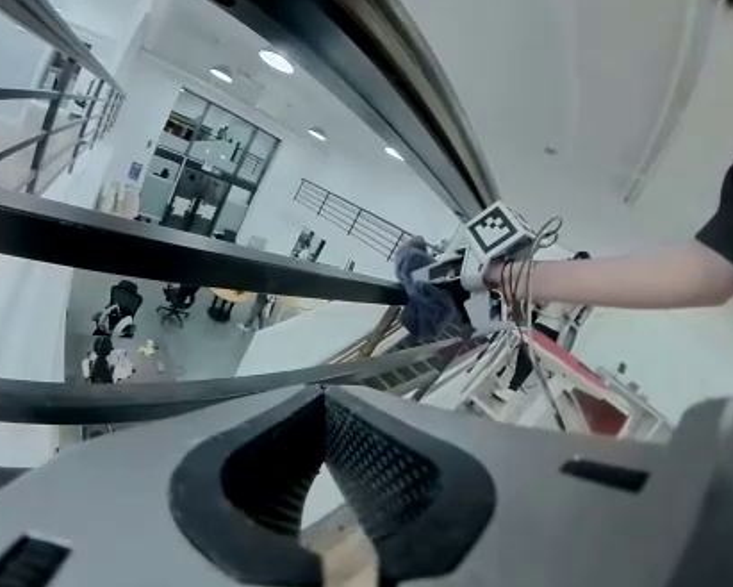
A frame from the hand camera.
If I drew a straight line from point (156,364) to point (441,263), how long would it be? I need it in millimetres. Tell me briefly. The direct distance between point (156,364) and point (441,263) works out to 3964 millimeters.
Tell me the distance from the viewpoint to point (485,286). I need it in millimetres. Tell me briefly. Point (485,286) sits 353 millimeters from the camera.
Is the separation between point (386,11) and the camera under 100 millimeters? No
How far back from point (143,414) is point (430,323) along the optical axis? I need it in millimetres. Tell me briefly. How much farther point (430,323) is than point (143,414) from the camera: 220 millimeters.
